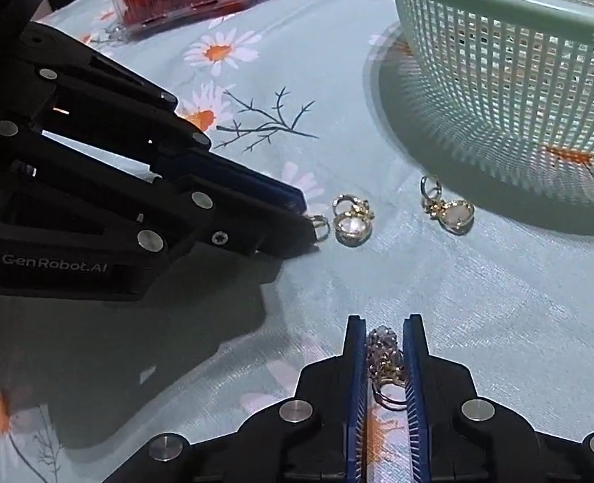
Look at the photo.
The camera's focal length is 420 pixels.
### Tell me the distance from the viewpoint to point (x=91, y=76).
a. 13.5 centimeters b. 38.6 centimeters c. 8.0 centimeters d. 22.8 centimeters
a

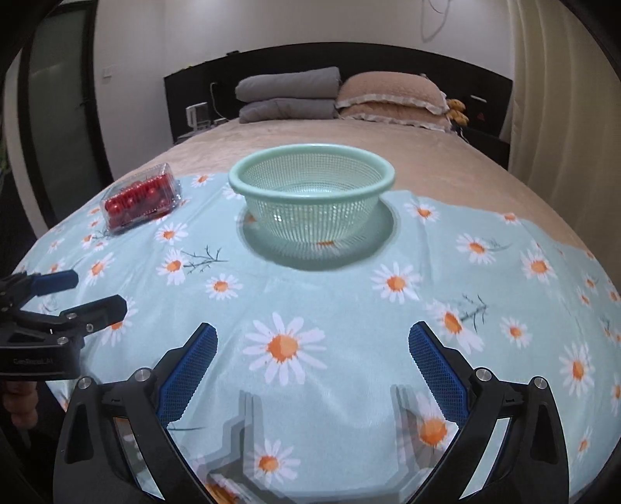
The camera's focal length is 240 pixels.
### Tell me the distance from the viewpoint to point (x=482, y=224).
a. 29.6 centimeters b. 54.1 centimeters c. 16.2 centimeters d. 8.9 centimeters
a

